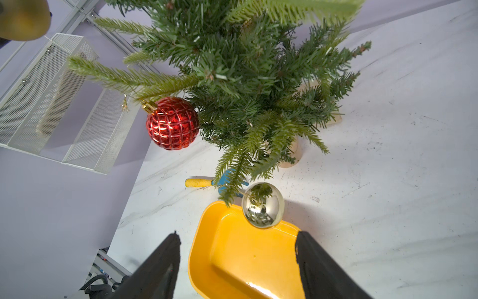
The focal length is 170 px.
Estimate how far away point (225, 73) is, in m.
0.126
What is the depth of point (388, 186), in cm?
30.3
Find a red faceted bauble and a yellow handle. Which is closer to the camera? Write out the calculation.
Red faceted bauble: at (173, 121), depth: about 17.5 cm
Yellow handle: at (196, 183), depth: about 51.2 cm
Comparison: 17.5 < 51.2
Closer: red faceted bauble
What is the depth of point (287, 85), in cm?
20.6
